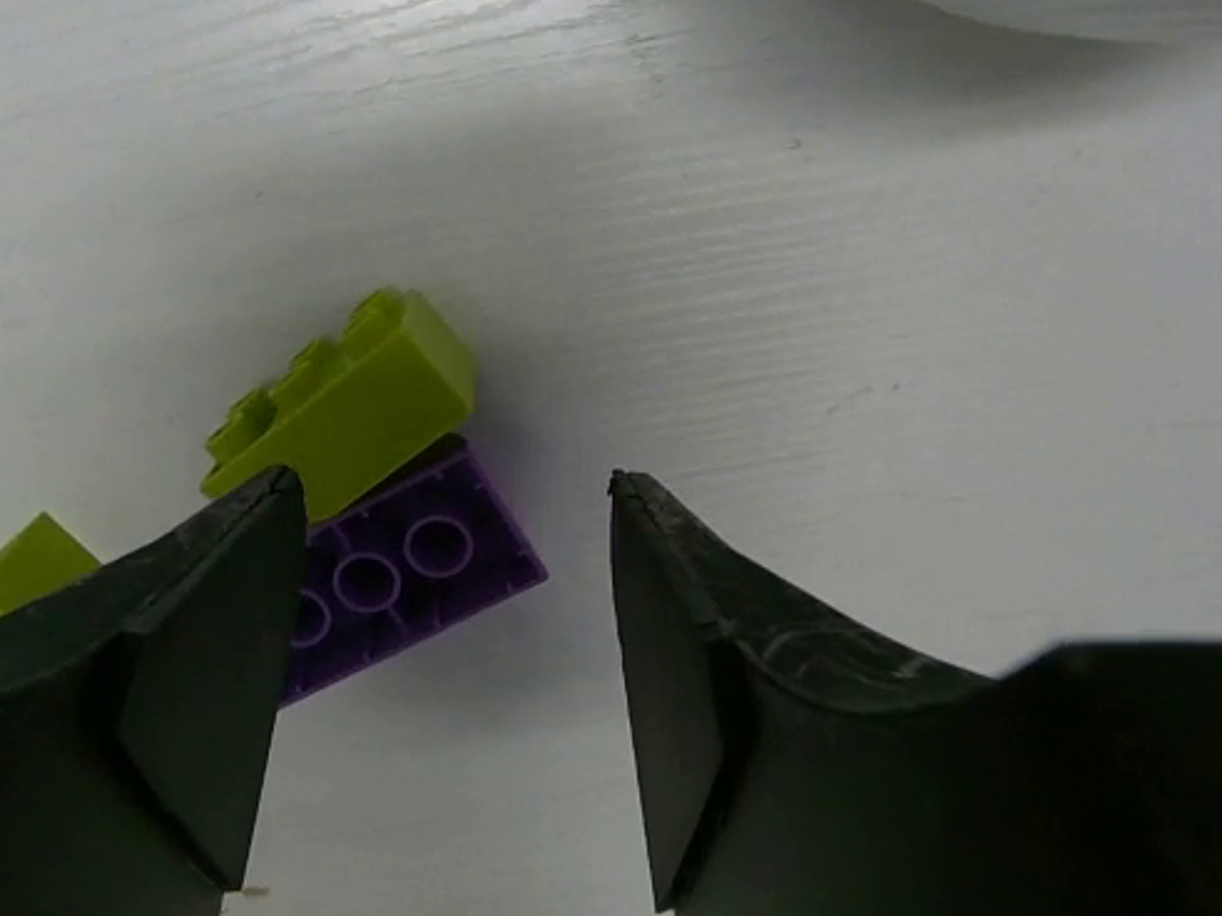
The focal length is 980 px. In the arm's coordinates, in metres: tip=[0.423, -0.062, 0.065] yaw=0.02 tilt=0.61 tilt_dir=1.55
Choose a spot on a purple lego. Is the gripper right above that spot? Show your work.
Purple lego: at (421, 548)
Where the gripper would land: (456, 433)
Gap right in the picture ~ -0.006 m
Gap up in the picture ~ -0.025 m
Picture right, in the arm's axes = (cos(yaw), sin(yaw)) = (cos(0.02), sin(0.02)) = (1.000, 0.020)
Picture up, in the arm's axes = (-sin(yaw), cos(yaw)) = (-0.020, 1.000)
Move = gap right * picture right + gap up * picture up = -0.006 * (1.000, 0.020) + (-0.025) * (-0.020, 1.000) = (-0.005, -0.025) m
Goal = tip + move = (0.423, -0.062) + (-0.005, -0.025) = (0.418, -0.087) m
Length of the move = sqrt((-0.005)**2 + (-0.025)**2) = 0.025 m
Lined up (within 0.02 m)? 0.025 >= 0.02, so no
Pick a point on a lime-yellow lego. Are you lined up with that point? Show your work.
Lime-yellow lego: at (347, 399)
Where the gripper would land: (456, 433)
Gap right in the picture ~ -0.018 m
Gap up in the picture ~ 0.009 m
Picture right, in the arm's axes = (cos(yaw), sin(yaw)) = (cos(0.02), sin(0.02)) = (1.000, 0.020)
Picture up, in the arm's axes = (-sin(yaw), cos(yaw)) = (-0.020, 1.000)
Move = gap right * picture right + gap up * picture up = -0.018 * (1.000, 0.020) + 0.009 * (-0.020, 1.000) = (-0.018, 0.009) m
Goal = tip + move = (0.423, -0.062) + (-0.018, 0.009) = (0.405, -0.053) m
Length of the move = sqrt((-0.018)**2 + 0.009**2) = 0.02012 m
Lined up (within 0.02 m)? 0.02012 >= 0.02, so no
